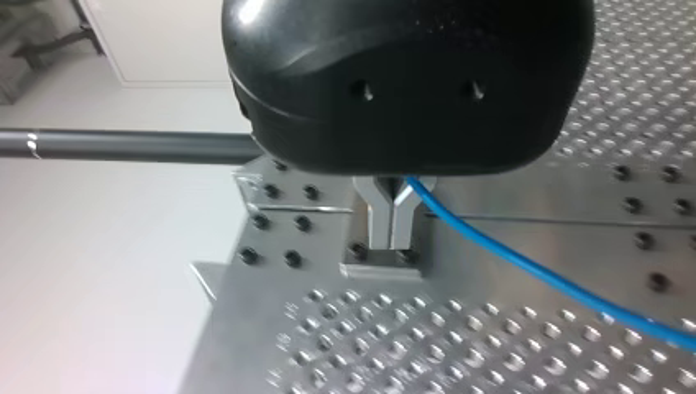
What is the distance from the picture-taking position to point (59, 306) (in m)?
1.190

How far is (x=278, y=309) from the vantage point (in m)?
0.293

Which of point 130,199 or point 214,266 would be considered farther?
point 130,199

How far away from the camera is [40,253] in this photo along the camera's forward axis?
1302 millimetres

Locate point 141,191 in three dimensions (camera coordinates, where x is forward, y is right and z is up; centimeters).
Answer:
(142.2, -60.1, 6.1)

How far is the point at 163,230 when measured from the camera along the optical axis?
1313mm

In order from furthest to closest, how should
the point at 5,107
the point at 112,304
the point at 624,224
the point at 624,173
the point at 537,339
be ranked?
the point at 5,107 > the point at 112,304 > the point at 624,173 > the point at 624,224 > the point at 537,339

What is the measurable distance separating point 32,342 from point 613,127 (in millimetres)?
1251

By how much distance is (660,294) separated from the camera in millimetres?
276

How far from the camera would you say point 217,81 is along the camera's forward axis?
1.737 meters

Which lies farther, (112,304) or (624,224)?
(112,304)

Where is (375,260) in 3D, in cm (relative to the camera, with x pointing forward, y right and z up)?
(30.7, 1.3, -2.9)

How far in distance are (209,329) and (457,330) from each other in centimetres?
14.0

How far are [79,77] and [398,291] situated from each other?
6.479ft

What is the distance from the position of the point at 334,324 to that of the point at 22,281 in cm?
127.0

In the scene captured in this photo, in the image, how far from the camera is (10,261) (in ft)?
4.242

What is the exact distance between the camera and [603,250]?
0.301m
